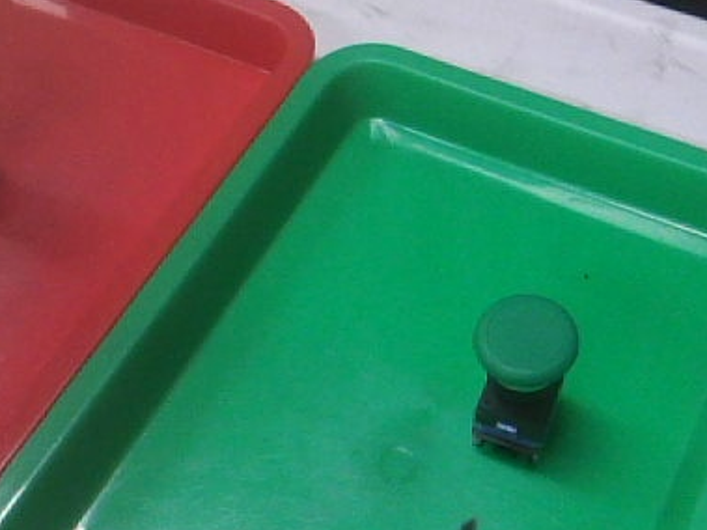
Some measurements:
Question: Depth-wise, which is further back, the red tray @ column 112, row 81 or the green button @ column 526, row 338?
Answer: red tray

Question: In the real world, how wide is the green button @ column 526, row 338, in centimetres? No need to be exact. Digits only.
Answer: 4

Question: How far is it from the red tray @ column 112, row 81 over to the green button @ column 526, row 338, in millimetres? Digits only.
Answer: 298

